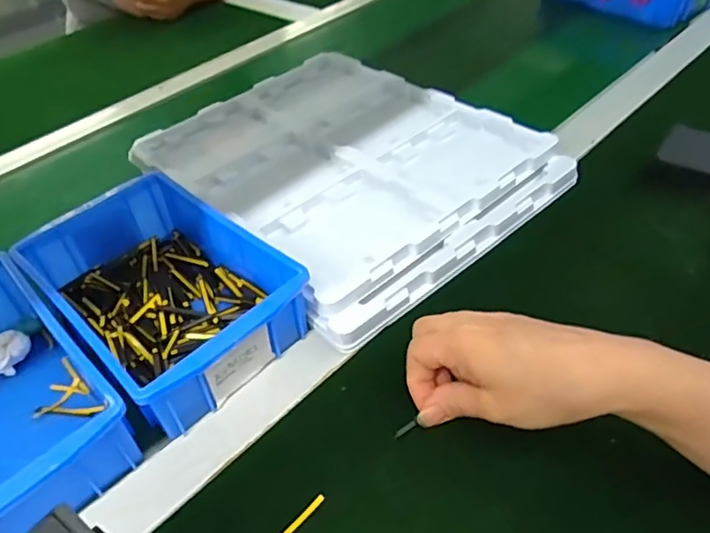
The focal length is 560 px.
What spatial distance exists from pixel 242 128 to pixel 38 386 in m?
0.331

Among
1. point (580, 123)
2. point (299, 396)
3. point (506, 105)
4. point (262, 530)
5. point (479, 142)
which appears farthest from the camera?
point (506, 105)

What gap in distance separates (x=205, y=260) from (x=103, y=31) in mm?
616

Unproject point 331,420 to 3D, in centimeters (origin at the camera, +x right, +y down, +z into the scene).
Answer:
(-1.5, 9.9, 36.1)

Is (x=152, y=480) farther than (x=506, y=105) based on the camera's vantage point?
No

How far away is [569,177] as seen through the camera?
0.534 metres

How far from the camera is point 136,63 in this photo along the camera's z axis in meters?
0.788

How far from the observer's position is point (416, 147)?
0.548 meters

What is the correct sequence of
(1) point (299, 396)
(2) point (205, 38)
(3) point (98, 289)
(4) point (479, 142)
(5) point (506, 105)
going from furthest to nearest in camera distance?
(5) point (506, 105), (2) point (205, 38), (4) point (479, 142), (3) point (98, 289), (1) point (299, 396)

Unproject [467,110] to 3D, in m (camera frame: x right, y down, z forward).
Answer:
(0.118, -0.163, 0.594)

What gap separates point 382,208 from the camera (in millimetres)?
480

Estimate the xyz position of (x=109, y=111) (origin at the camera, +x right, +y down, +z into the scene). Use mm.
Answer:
(-310, -195, 695)

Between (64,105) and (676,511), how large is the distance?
746mm

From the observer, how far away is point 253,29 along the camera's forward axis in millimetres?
912

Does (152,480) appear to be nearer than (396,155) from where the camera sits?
Yes

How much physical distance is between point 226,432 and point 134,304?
0.134 metres

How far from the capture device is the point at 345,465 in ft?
1.102

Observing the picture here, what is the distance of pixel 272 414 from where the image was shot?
369 millimetres

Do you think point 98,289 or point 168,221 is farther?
point 168,221

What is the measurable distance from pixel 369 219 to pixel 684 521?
0.291 m

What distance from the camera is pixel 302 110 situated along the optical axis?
61.9cm

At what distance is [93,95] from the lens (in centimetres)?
71.5

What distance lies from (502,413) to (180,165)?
0.384 metres
